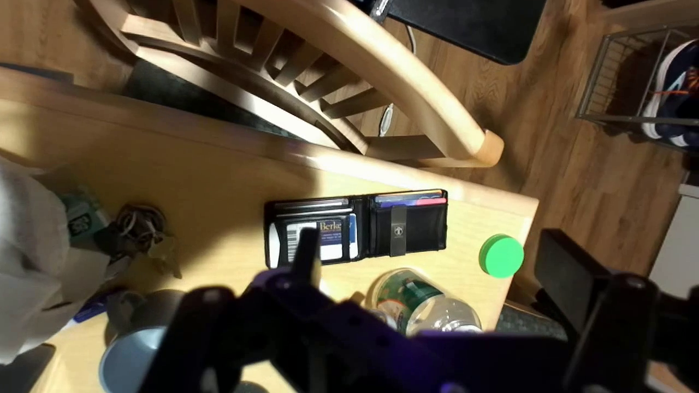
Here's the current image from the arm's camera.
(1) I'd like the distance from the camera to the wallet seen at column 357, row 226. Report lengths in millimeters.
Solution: That's 492 millimeters.
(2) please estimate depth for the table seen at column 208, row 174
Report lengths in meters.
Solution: Looks like 0.433 meters.
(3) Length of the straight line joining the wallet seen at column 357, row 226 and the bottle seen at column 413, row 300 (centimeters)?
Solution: The distance is about 10.9 centimeters.
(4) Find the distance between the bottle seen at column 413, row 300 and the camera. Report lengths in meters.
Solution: Roughly 0.464 meters.
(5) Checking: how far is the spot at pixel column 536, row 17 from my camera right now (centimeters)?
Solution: Approximately 49.4 centimeters.
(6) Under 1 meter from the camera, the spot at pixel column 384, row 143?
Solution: Yes.
